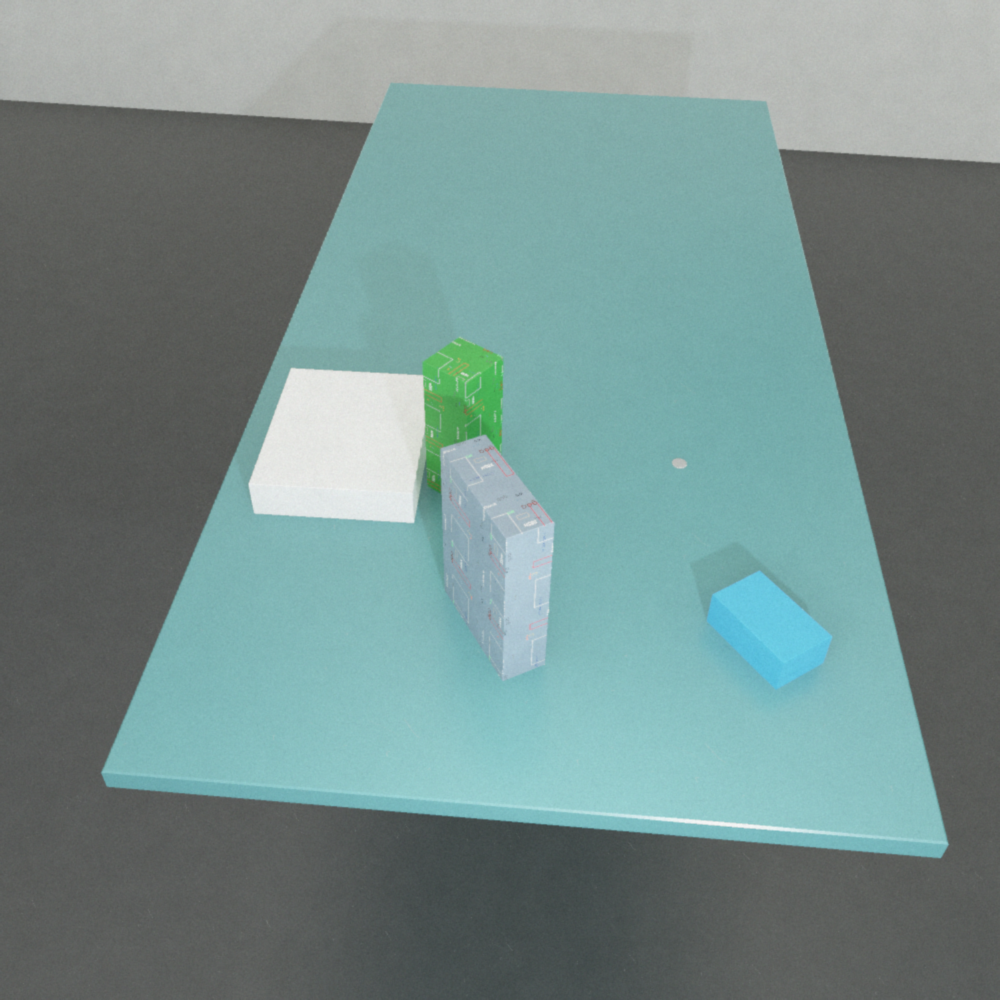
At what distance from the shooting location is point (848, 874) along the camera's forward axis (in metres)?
2.027

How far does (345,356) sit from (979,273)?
281.2cm

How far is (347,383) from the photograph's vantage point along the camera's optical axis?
1.524m

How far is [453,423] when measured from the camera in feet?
4.366

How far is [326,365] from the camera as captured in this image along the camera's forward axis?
1645 millimetres

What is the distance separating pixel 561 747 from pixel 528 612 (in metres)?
0.148

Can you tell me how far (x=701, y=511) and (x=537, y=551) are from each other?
403mm

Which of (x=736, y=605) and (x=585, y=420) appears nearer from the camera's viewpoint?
(x=736, y=605)

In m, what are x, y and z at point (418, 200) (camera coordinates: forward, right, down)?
(2.047, -0.156, -0.574)

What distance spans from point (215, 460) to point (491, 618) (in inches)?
74.48

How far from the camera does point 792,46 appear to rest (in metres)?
4.108

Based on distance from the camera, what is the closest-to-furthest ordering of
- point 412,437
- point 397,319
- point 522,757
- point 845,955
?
1. point 522,757
2. point 412,437
3. point 397,319
4. point 845,955

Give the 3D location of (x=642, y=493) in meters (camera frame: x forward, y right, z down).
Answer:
(1.439, 0.192, -0.009)

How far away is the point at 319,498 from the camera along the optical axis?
4.501ft

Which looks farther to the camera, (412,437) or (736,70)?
(736,70)

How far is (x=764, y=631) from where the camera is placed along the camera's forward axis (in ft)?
3.935

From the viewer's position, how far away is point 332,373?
1541 mm

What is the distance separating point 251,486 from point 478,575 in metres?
0.370

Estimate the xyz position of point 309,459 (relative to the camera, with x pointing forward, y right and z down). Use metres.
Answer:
(1.400, -0.250, -0.053)

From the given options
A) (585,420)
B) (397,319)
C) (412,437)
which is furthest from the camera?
(397,319)

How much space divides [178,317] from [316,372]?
2041 millimetres

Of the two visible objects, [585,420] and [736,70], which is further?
[736,70]

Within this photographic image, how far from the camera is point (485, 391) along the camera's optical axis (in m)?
1.316
